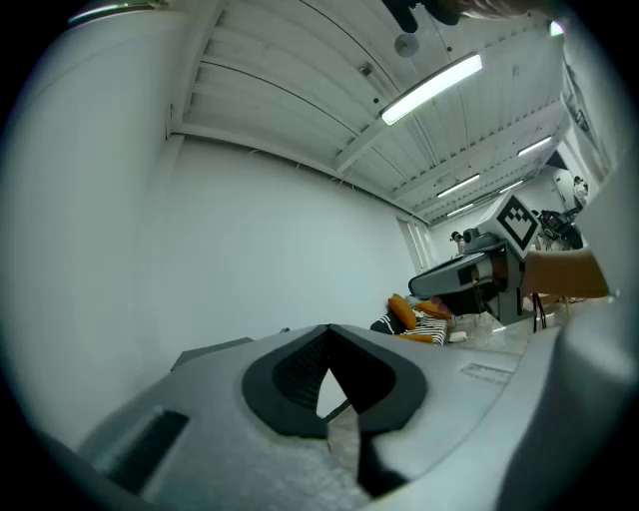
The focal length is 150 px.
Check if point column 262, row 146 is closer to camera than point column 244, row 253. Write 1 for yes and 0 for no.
0

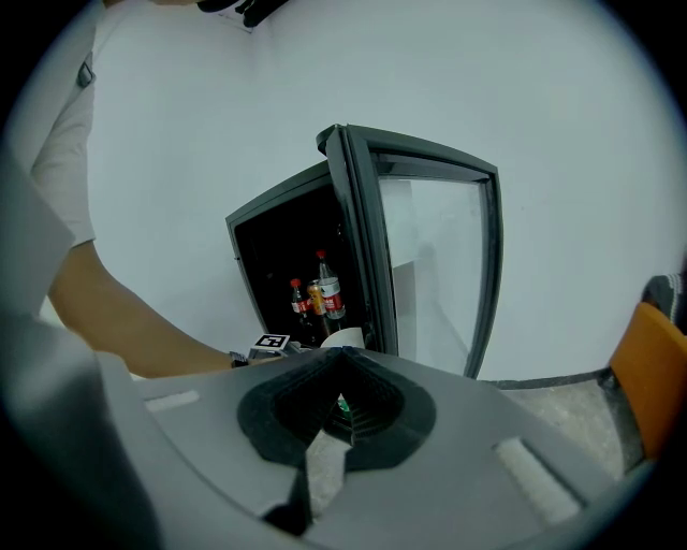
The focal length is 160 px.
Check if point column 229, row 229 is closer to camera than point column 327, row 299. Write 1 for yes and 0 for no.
1

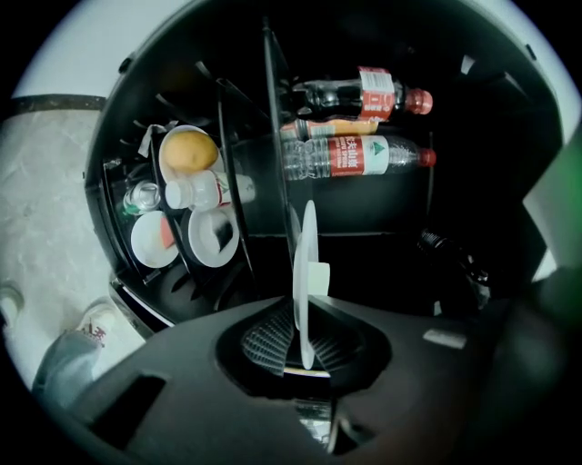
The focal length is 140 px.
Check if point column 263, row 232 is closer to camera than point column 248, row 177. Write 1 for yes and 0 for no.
0

